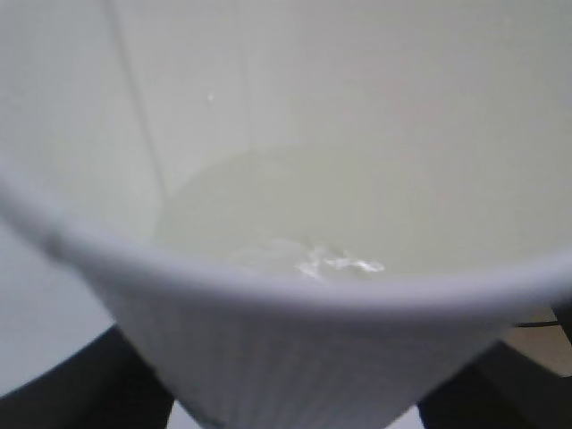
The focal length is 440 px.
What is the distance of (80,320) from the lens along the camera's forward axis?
32.1 centimetres

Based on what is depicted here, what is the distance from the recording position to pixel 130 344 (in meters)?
0.087

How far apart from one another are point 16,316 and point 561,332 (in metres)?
0.419

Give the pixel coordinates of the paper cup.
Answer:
(294, 358)

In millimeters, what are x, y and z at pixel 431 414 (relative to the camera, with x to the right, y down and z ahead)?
(32, 47, 97)

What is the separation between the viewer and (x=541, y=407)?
65 mm

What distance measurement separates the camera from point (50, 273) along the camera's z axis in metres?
0.351

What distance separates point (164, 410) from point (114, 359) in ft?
0.084

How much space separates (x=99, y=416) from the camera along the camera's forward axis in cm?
6.8

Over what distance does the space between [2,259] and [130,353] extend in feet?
1.119

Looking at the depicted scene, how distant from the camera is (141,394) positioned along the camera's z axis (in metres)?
0.087

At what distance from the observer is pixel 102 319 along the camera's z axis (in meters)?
0.323

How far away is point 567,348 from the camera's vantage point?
348 mm

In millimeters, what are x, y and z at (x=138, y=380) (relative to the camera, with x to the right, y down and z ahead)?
(-28, 35, 85)

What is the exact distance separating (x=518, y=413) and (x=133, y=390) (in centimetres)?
6.4
